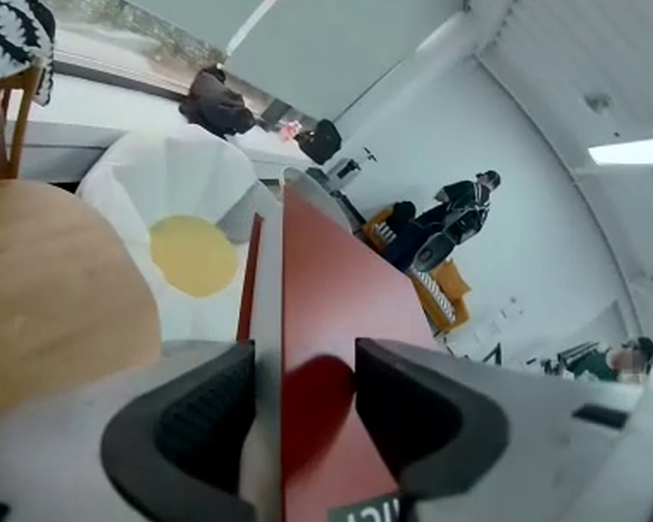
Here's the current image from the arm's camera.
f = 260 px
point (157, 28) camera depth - 690 millimeters
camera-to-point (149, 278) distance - 677 millimeters
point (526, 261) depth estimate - 3146 millimeters
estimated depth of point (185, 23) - 612 millimeters
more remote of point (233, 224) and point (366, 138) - Point (366, 138)
